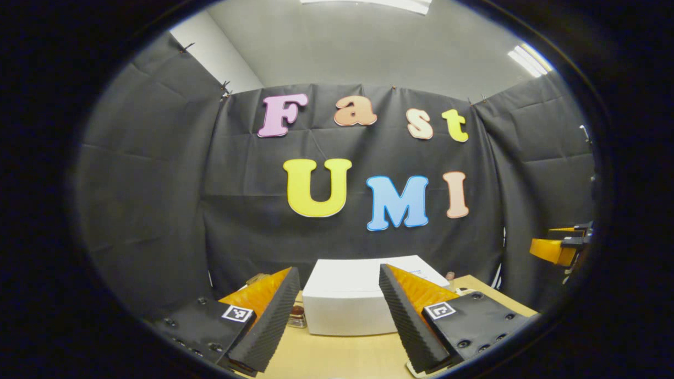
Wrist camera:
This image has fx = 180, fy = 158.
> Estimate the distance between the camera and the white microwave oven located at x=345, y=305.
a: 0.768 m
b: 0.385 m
b: 0.385 m
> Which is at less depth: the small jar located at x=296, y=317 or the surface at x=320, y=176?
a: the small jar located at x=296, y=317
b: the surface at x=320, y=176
a: the small jar located at x=296, y=317
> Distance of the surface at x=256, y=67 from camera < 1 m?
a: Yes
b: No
b: No
